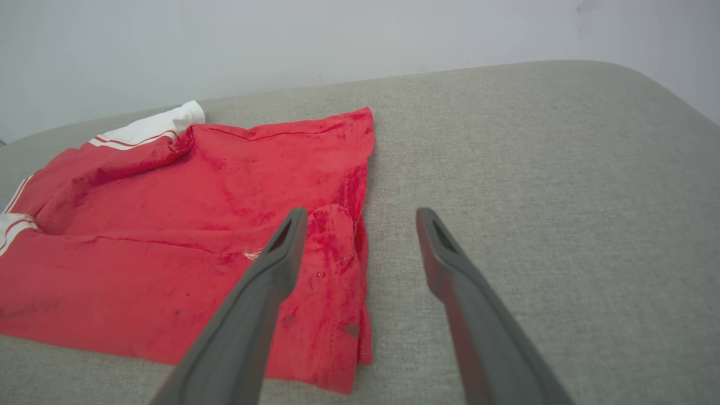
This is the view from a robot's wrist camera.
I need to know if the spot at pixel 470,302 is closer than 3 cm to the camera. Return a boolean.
False
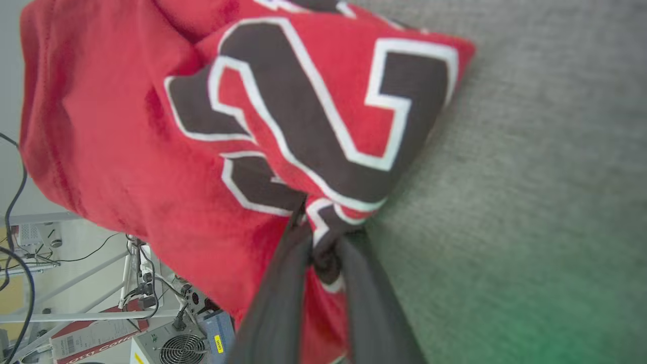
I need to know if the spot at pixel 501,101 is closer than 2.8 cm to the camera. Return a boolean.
False
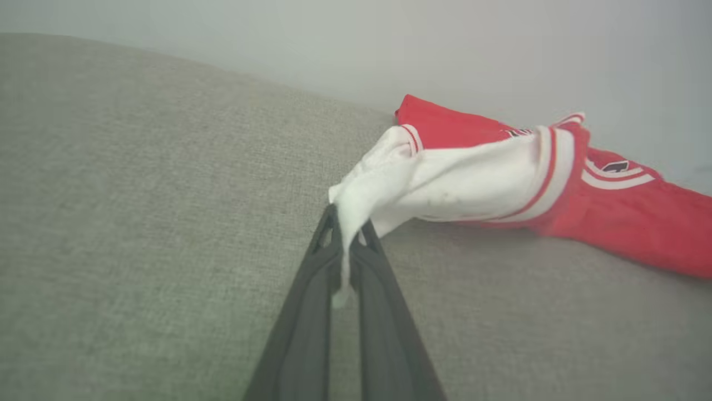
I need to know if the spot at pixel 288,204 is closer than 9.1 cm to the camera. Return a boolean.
False
